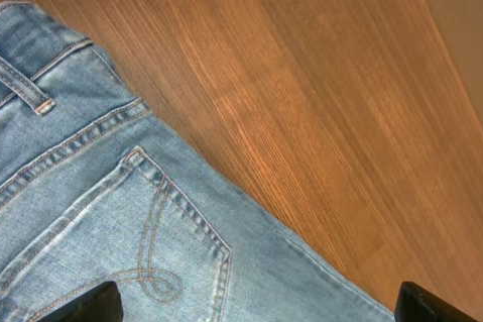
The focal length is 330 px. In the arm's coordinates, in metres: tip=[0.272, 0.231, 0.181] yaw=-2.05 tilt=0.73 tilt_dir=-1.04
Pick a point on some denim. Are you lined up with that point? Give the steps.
Denim: pixel (85, 202)
Going straight down, the gripper lands at: (157, 252)
Offset right in the image ≈ -0.057 m
Offset up in the image ≈ 0.039 m
Image right, in the arm's axes = (cos(yaw), sin(yaw)) = (cos(-2.05), sin(-2.05)) = (-0.461, -0.887)
Image up, in the arm's axes = (-sin(yaw), cos(yaw)) = (0.887, -0.461)
Move = offset right × image right + offset up × image up = -0.057 × (-0.461, -0.887) + 0.039 × (0.887, -0.461) = (0.061, 0.033) m
Goal = tip + move = (0.272, 0.231) + (0.061, 0.033) = (0.333, 0.264) m
Length of the move = √(0.061² + 0.033²) = 0.069 m
Lined up (within 0.02 m)? 0.069 ≥ 0.02, so no
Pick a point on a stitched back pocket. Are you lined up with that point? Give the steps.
Stitched back pocket: pixel (132, 236)
Going straight down, the gripper lands at: (157, 252)
Offset right in the image ≈ -0.020 m
Offset up in the image ≈ 0.013 m
Image right, in the arm's axes = (cos(yaw), sin(yaw)) = (cos(-2.05), sin(-2.05)) = (-0.461, -0.887)
Image up, in the arm's axes = (-sin(yaw), cos(yaw)) = (0.887, -0.461)
Move = offset right × image right + offset up × image up = -0.020 × (-0.461, -0.887) + 0.013 × (0.887, -0.461) = (0.021, 0.012) m
Goal = tip + move = (0.272, 0.231) + (0.021, 0.012) = (0.293, 0.243) m
Length of the move = √(0.021² + 0.012²) = 0.024 m
Lined up (within 0.02 m)? 0.024 ≥ 0.02, so no
